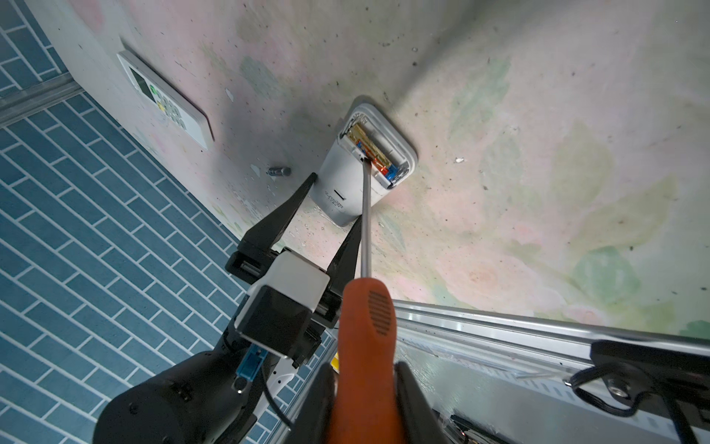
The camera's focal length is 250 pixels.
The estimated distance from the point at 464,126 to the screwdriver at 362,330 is 11.7 cm.
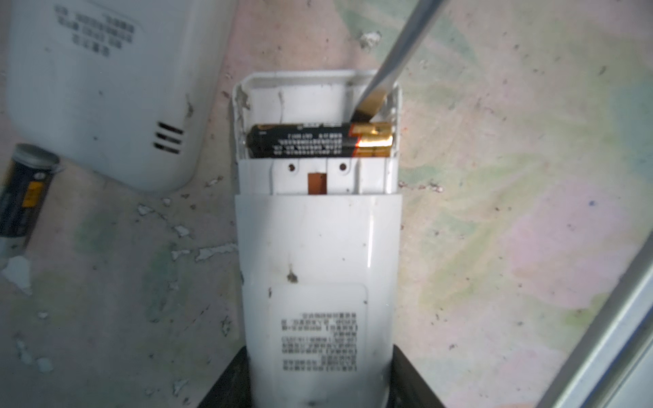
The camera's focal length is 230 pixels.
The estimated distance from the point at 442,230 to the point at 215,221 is 8.7 cm.
